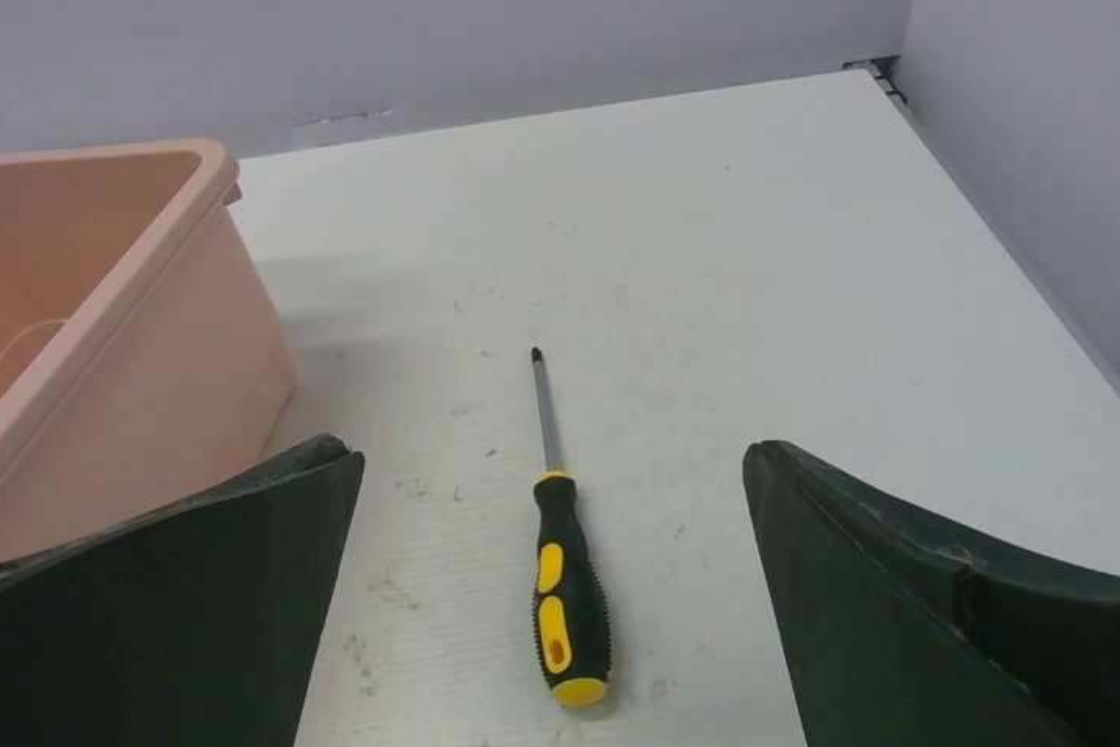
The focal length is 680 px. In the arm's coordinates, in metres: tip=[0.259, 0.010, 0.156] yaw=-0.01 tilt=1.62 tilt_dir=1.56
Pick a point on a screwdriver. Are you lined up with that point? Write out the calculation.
Screwdriver: pixel (573, 634)
Going straight down, the gripper lands at: (606, 667)
Gap right in the picture ≈ -0.011 m
Gap up in the picture ≈ 0.010 m
Picture right, in the arm's axes = (cos(yaw), sin(yaw)) = (cos(-0.01), sin(-0.01)) = (1.000, -0.010)
Picture up, in the arm's axes = (-sin(yaw), cos(yaw)) = (0.010, 1.000)
Move = gap right · picture right + gap up · picture up = -0.011 · (1.000, -0.010) + 0.010 · (0.010, 1.000) = (-0.011, 0.010) m
Goal = tip + move = (0.259, 0.010) + (-0.011, 0.010) = (0.248, 0.020) m
Distance to move = √((-0.011)² + 0.010²) = 0.015 m
Lined up (within 0.02 m)? 0.015 < 0.02, so yes
